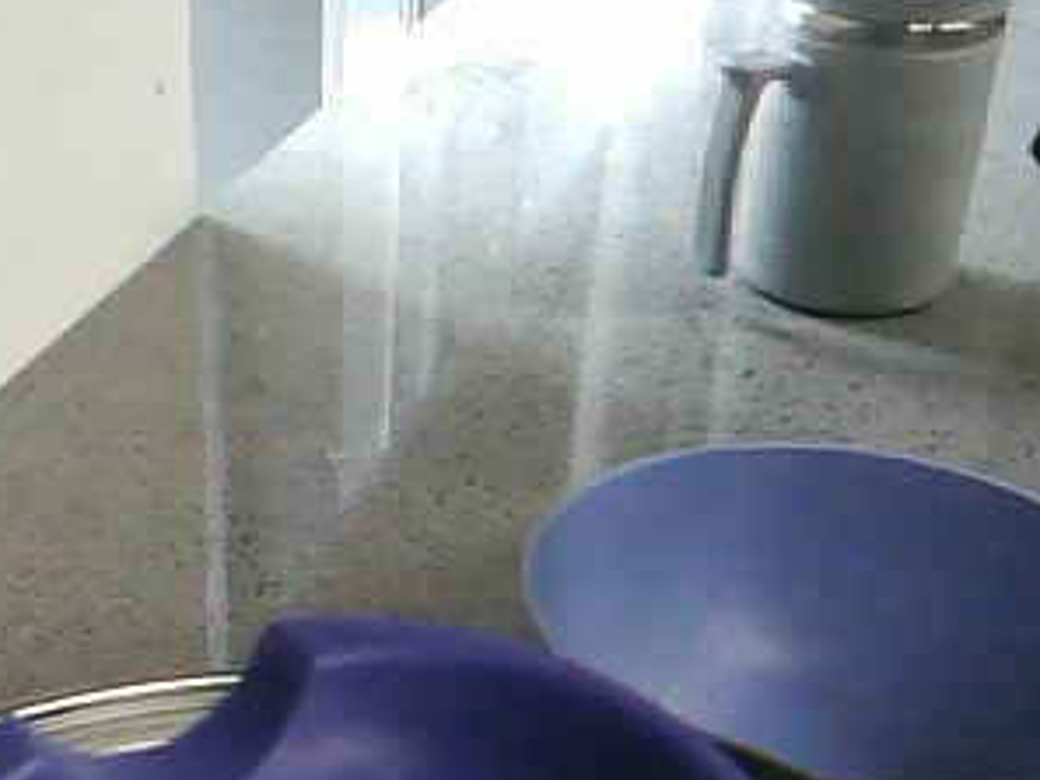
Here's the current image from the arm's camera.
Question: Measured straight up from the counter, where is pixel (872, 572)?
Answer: Roughly 32 mm

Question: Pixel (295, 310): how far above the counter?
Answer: Roughly 0 mm

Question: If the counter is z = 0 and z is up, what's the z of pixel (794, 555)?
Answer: Roughly 33 mm

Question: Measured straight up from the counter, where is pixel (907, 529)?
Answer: Roughly 44 mm

